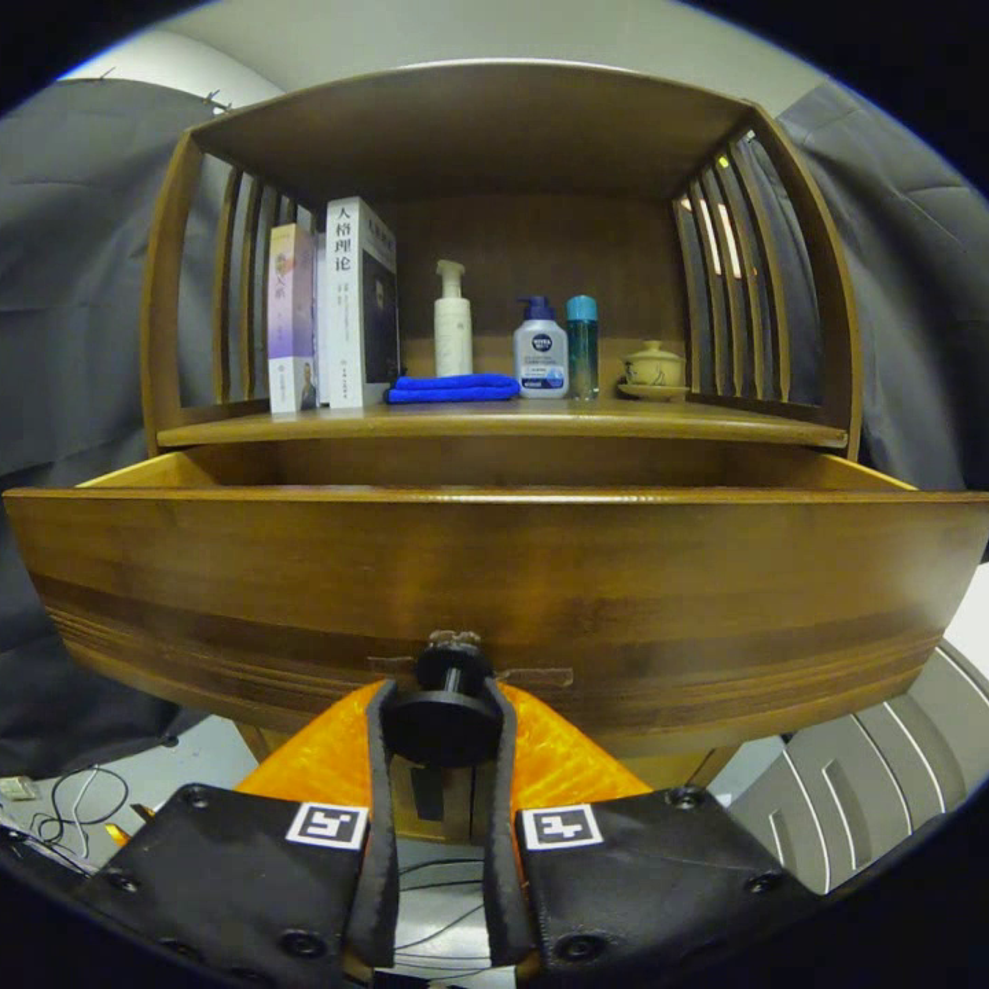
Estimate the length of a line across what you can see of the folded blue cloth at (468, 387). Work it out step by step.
Real span ≈ 13.7 cm
Edges: (386, 391), (520, 386)
Apparent span = √((520 - 386)² + (391 - 386)²) = 134 px
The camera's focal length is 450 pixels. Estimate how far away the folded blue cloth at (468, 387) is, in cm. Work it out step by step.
Depth = focal length × real span / apparent span = 450 × 13.7 / 134 = 46.0 cm
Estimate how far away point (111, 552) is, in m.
0.167
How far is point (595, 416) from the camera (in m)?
0.261
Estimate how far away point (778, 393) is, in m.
0.314
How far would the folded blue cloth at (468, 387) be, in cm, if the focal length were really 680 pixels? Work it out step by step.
Depth = focal length × real span / apparent span = 680 × 13.7 / 134 = 69.5 cm
